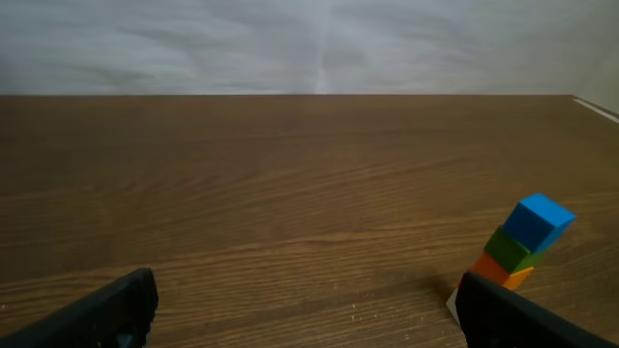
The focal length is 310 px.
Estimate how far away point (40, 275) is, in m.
0.266
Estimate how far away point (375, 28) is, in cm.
61.7
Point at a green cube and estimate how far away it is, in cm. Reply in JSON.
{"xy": [508, 251], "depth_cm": 23.5}
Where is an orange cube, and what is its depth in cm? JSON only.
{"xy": [486, 267], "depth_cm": 25.5}
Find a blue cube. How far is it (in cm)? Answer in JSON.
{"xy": [540, 218], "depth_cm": 21.0}
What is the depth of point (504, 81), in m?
0.799
